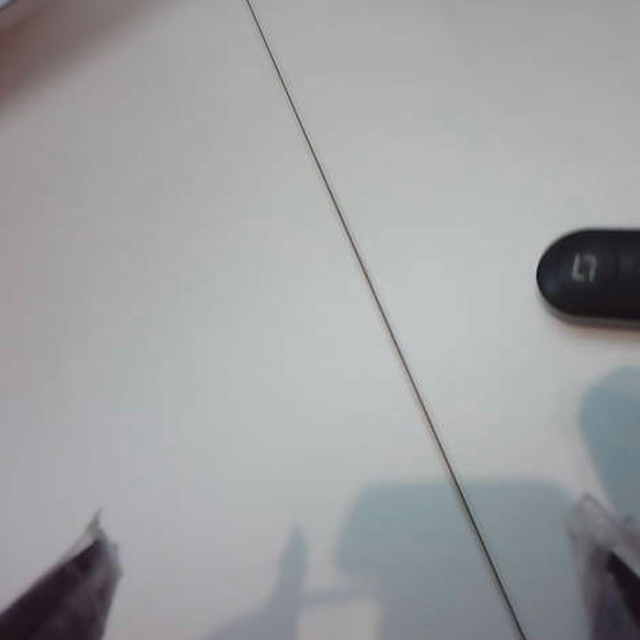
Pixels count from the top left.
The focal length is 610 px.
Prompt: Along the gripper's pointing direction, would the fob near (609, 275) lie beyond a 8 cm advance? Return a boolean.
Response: true

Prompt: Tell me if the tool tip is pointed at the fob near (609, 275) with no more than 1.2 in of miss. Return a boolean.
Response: false

